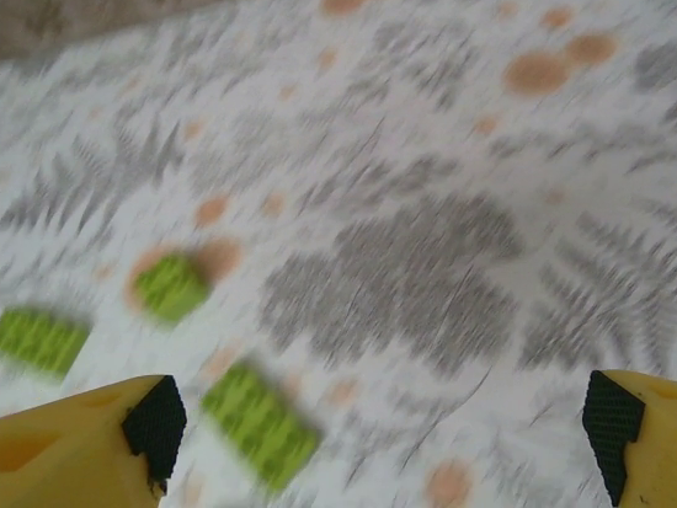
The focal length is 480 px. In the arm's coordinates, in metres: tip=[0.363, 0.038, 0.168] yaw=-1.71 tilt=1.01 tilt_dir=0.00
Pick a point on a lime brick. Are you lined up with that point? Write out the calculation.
Lime brick: pixel (171, 289)
Spot straight below the gripper: (459, 459)
Gap right in the picture ≈ -0.153 m
Gap up in the picture ≈ 0.092 m
Picture right, in the arm's axes = (cos(yaw), sin(yaw)) = (cos(-1.71), sin(-1.71)) = (-0.139, -0.990)
Picture up, in the arm's axes = (-sin(yaw), cos(yaw)) = (0.990, -0.139)
Move = gap right × picture right + gap up × picture up = -0.153 × (-0.139, -0.990) + 0.092 × (0.990, -0.139) = (0.112, 0.139) m
Goal = tip + move = (0.363, 0.038) + (0.112, 0.139) = (0.475, 0.177) m
Distance to move = √(0.112² + 0.139²) = 0.179 m
Lined up (within 0.02 m)? 0.179 ≥ 0.02, so no
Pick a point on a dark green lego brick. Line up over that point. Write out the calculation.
Dark green lego brick: pixel (267, 431)
Spot straight below the gripper: (459, 459)
Gap right in the picture ≈ -0.094 m
Gap up in the picture ≈ 0.016 m
Picture right, in the arm's axes = (cos(yaw), sin(yaw)) = (cos(-1.71), sin(-1.71)) = (-0.139, -0.990)
Picture up, in the arm's axes = (-sin(yaw), cos(yaw)) = (0.990, -0.139)
Move = gap right × picture right + gap up × picture up = -0.094 × (-0.139, -0.990) + 0.016 × (0.990, -0.139) = (0.029, 0.091) m
Goal = tip + move = (0.363, 0.038) + (0.029, 0.091) = (0.392, 0.129) m
Distance to move = √(0.029² + 0.091²) = 0.096 m
Lined up already (within 0.02 m)? 0.096 ≥ 0.02, so no
